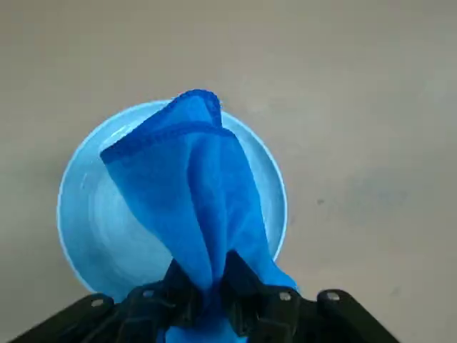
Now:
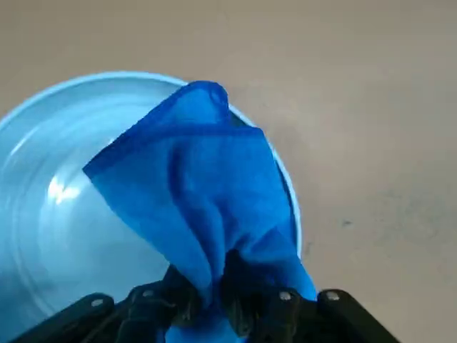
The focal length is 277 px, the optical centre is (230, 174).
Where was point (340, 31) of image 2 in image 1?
[313, 67]
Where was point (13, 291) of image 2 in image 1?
[90, 250]
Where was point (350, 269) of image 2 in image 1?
[324, 236]
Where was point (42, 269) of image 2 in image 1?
[107, 235]
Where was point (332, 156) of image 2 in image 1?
[309, 154]
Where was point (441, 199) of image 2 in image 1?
[388, 184]
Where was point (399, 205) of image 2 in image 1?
[358, 189]
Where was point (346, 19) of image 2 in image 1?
[316, 59]
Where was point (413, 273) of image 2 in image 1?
[370, 238]
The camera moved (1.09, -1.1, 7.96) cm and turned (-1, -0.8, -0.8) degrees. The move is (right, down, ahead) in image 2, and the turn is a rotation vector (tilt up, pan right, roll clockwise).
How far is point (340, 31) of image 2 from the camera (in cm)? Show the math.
Match in image 1: (313, 67)
Lens distortion: small
Without the rotation = (313, 67) rotated by (1, 0.8, 0.8) degrees = (319, 62)
Disparity in y = 62 − 31 = 31 px
Pixels from centre = 62 − 174 = -112 px
Depth = (focal length × move down − pixels from centre × move ahead) ÷ disparity = (277 × (-1.1) − (-112) × 7.96) ÷ 31 = (-304.7 − (-891.52)) ÷ 31 = 586.82 ÷ 31 = 18.9 cm
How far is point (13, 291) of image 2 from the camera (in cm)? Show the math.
Match in image 1: (90, 250)
Lens distortion: small
Without the rotation = (90, 250) rotated by (1, 0.8, 0.8) degrees = (94, 242)
Disparity in x = 94 − 13 = 81 px
Pixels from centre = 94 − 230 = -136 px
Depth = (focal length × move right − pixels from centre × move ahead) ÷ disparity = (277 × 1.09 − (-136) × 7.96) ÷ 81 = (301.93 − (-1082.56)) ÷ 81 = 1384.49 ÷ 81 = 17.1 cm
